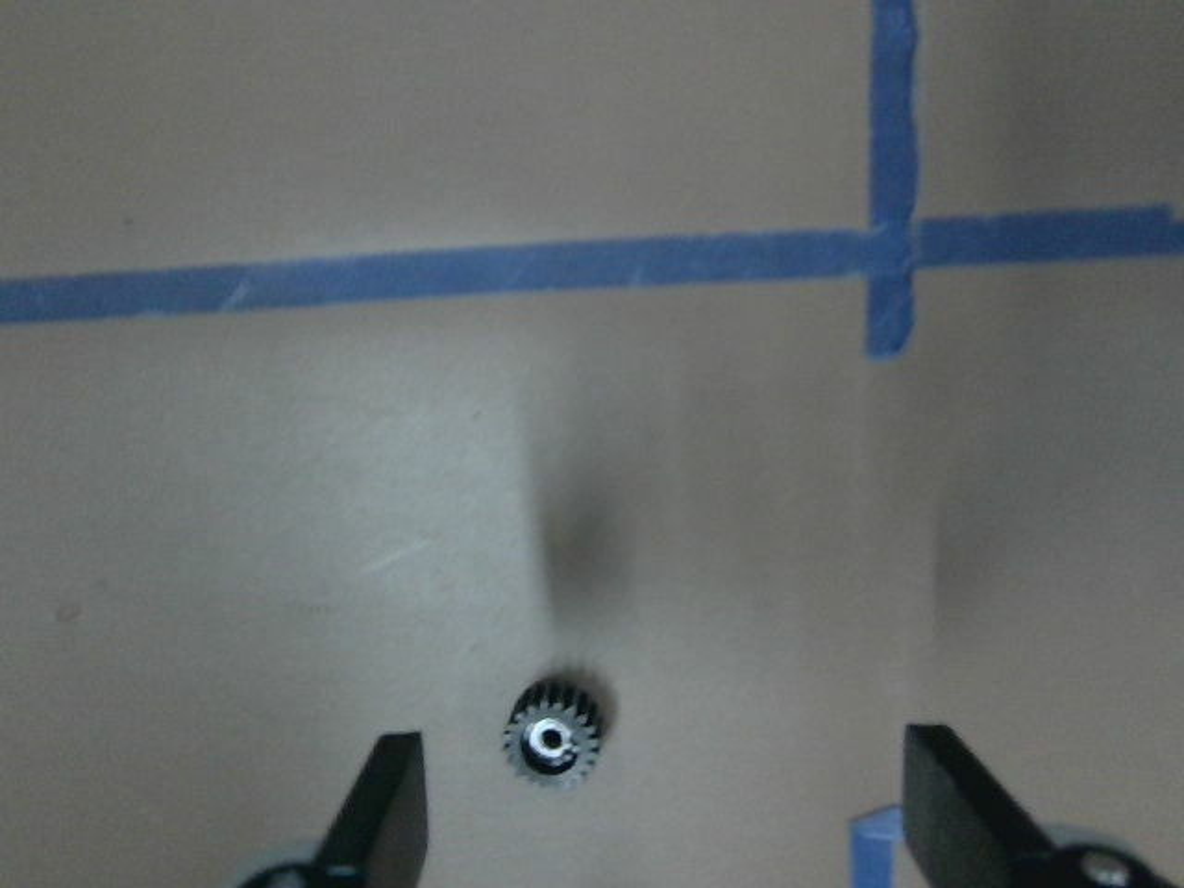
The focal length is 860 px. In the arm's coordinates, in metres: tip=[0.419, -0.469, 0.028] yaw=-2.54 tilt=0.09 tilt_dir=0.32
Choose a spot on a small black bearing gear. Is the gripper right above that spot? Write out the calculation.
Small black bearing gear: at (552, 731)
Going straight down, the gripper lands at: (661, 684)
Gap right in the picture ≈ -0.025 m
Gap up in the picture ≈ -0.010 m
Picture right, in the arm's axes = (cos(yaw), sin(yaw)) = (cos(-2.54), sin(-2.54)) = (-0.824, -0.566)
Picture up, in the arm's axes = (-sin(yaw), cos(yaw)) = (0.566, -0.824)
Move = gap right × picture right + gap up × picture up = -0.025 × (-0.824, -0.566) + (-0.010) × (0.566, -0.824) = (0.015, 0.022) m
Target = tip + move = (0.419, -0.469) + (0.015, 0.022) = (0.434, -0.447) m
Distance to move = √(0.015² + 0.022²) = 0.027 m
Lined up (within 0.02 m)? 0.027 ≥ 0.02, so no
